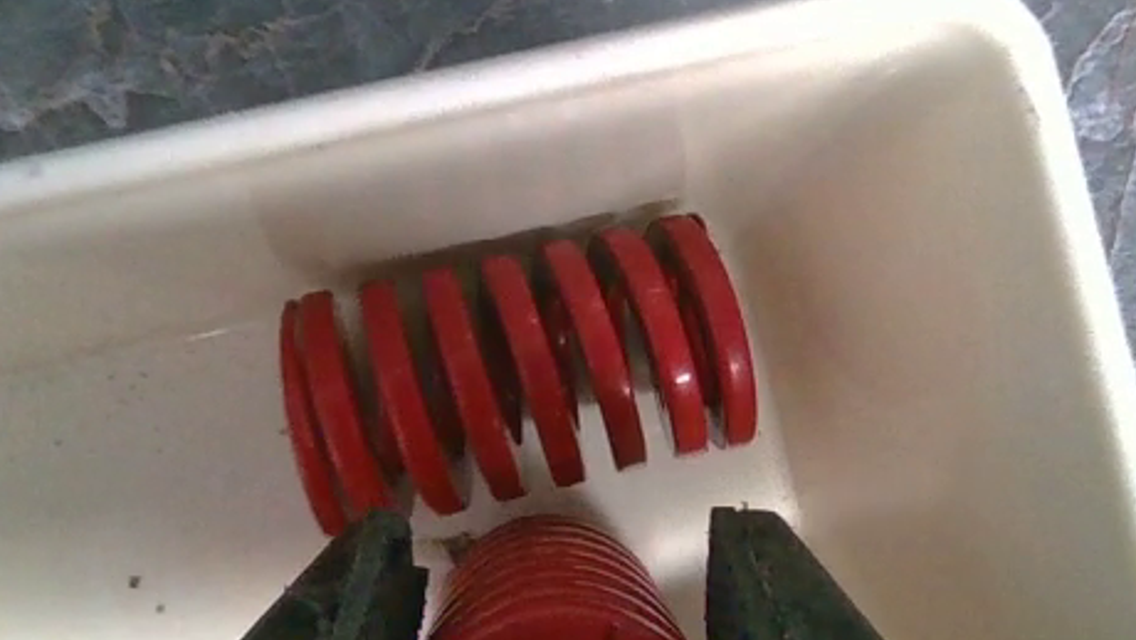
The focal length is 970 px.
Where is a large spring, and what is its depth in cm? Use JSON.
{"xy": [556, 322], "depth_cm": 11.3}
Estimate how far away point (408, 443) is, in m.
0.105
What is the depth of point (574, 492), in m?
0.134
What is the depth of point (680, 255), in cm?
11.4
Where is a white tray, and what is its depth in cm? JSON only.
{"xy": [35, 505], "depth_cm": 12.9}
